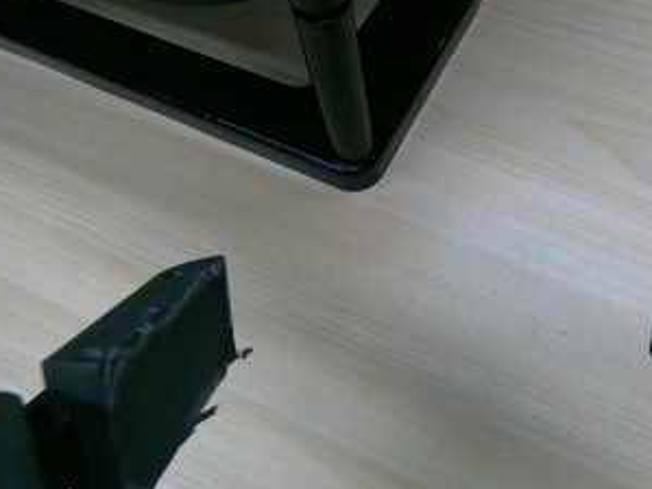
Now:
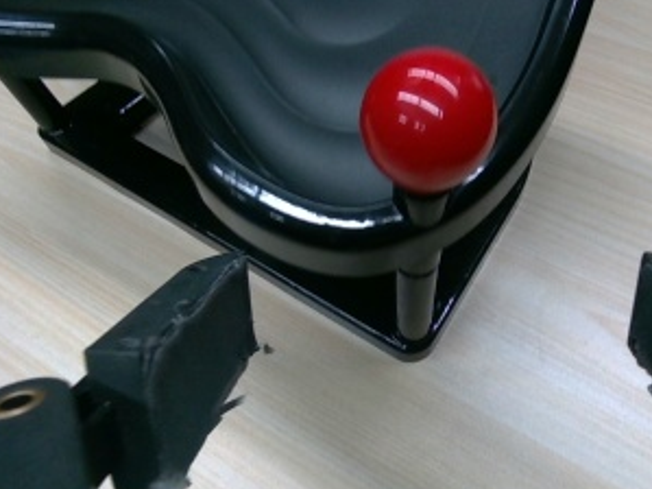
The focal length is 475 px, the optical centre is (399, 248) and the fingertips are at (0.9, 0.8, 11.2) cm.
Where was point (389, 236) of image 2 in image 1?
out of view
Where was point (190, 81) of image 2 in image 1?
out of view
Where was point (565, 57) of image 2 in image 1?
out of view
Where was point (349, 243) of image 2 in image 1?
out of view
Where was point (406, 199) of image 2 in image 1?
out of view
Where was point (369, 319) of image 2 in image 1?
[300, 144]
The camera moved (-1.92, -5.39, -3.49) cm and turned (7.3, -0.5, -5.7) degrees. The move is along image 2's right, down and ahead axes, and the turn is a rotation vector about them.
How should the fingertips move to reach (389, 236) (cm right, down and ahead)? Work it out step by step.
In image 1: out of view, so can't triangulate
Depth ≈ 13.2 cm
Right of the camera = (x − centre x) × depth ÷ focal length = (389 − 399) × 13.2 ÷ 475 = -0.3 cm
Down from the camera = (y − centre y) × depth ÷ focal length = (236 − 248) × 13.2 ÷ 475 = -0.3 cm
From the fingertips = (right, down, depth) − fingertips = (-0.3, -0.3, 13.2) − (0.9, 0.8, 11.2) = (-1.2, -1.1, 2.0) cm
Is that point where the fingertips would close? no
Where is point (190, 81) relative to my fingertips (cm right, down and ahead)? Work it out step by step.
In image 1: out of view, so can't triangulate
Depth ≈ 14.8 cm
Right of the camera = (x − centre x) × depth ÷ focal length = (190 − 399) × 14.8 ÷ 475 = -6.5 cm
Down from the camera = (y − centre y) × depth ÷ focal length = (81 − 248) × 14.8 ÷ 475 = -5.2 cm
From the fingertips = (right, down, depth) − fingertips = (-6.5, -5.2, 14.8) − (0.9, 0.8, 11.2) = (-7.4, -6.0, 3.6) cm
Is that point where the fingertips would close? no
